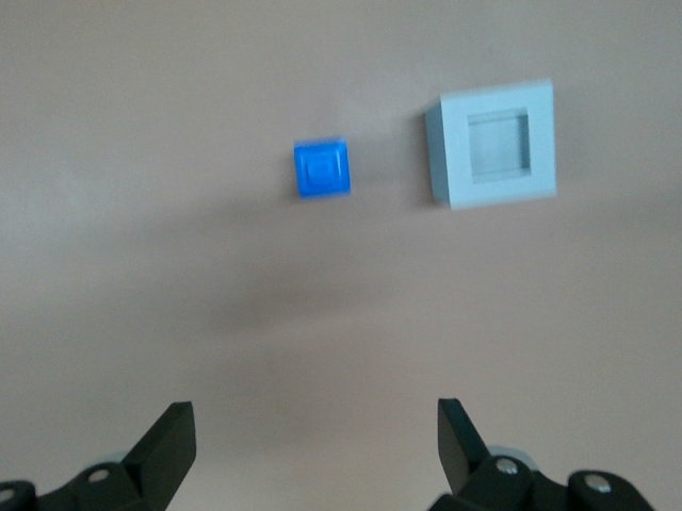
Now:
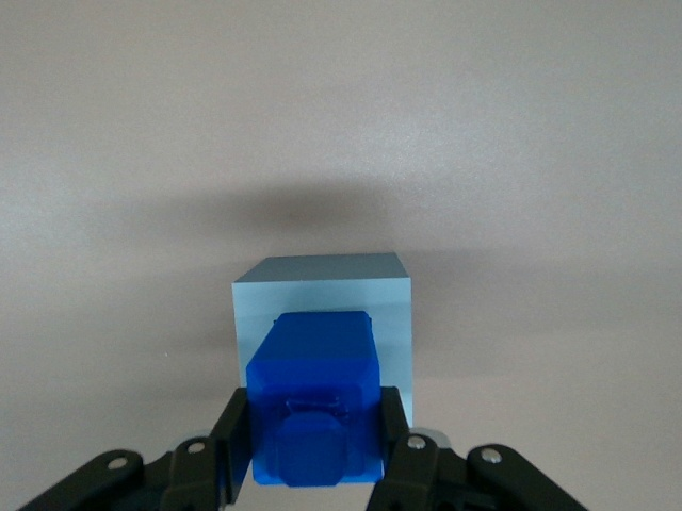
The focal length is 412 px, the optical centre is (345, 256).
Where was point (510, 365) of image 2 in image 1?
[604, 178]
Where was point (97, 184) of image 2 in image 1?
[308, 75]
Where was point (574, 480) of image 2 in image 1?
[652, 258]
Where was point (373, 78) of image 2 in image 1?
out of view
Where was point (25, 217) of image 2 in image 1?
[257, 105]
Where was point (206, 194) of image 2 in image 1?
[386, 74]
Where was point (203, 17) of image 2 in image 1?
out of view
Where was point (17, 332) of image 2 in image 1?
[254, 191]
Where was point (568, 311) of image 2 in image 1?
[642, 134]
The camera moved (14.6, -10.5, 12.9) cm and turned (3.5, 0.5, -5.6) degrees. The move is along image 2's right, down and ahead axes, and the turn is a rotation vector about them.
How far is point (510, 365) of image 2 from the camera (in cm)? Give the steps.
Match in image 1: (604, 178)
Lens distortion: small
Without the rotation = (604, 178) rotated by (-3.5, -0.5, 5.6) degrees = (602, 229)
Shift in y = 229 - 365 = -136 px
Pixels from centre = 229 - 256 = -27 px
Depth = (focal length × move down - pixels from centre × move ahead) / shift = (412 × (-10.5) - (-27) × 12.9) / (-136) = (-4326 - (-348.3)) / (-136) = -3977.7 / (-136) = 29.2 cm
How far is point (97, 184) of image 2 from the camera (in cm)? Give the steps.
Match in image 1: (308, 75)
Lens distortion: small
Without the rotation = (308, 75) rotated by (-3.5, -0.5, 5.6) degrees = (322, 101)
Shift in x = 322 - 97 = 225 px
Pixels from centre = 322 - 345 = -23 px
Depth = (focal length × move right - pixels from centre × move ahead) / shift = (412 × 14.6 - (-23) × 12.9) / 225 = (6015.2 - (-296.7)) / 225 = 6311.9 / 225 = 28.1 cm
